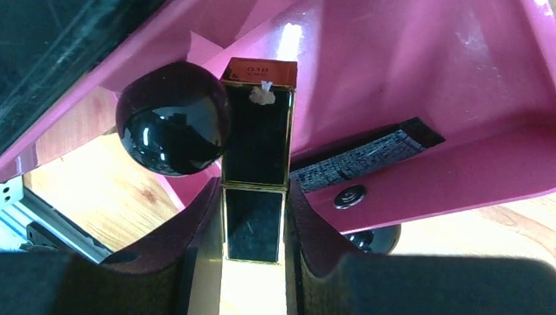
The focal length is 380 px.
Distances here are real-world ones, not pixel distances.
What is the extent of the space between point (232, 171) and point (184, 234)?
0.126 feet

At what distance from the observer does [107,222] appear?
42.2 cm

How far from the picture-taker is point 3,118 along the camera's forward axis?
7.9 centimetres

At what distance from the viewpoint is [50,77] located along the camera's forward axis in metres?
0.07

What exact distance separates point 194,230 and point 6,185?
47.8 cm

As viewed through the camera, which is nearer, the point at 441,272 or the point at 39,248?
the point at 441,272

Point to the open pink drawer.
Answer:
[445, 59]

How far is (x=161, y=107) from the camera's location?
0.287 feet

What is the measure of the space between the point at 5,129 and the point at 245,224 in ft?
0.25

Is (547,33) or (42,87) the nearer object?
(42,87)

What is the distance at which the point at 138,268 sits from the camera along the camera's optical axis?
6.4 cm

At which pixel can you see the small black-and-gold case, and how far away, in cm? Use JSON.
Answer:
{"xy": [255, 157], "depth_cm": 12.0}

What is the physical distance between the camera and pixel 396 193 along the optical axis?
0.15m

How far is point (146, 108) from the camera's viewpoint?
8.8 centimetres

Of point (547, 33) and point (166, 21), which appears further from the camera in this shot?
point (547, 33)

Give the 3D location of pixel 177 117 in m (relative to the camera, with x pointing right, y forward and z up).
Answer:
(-0.024, 0.088, 0.009)

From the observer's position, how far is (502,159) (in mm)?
134

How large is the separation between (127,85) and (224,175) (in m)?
0.05

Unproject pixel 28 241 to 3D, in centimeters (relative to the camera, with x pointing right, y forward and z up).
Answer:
(-35.0, 52.3, -11.7)

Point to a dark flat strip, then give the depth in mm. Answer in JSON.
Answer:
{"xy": [362, 157], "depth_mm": 155}
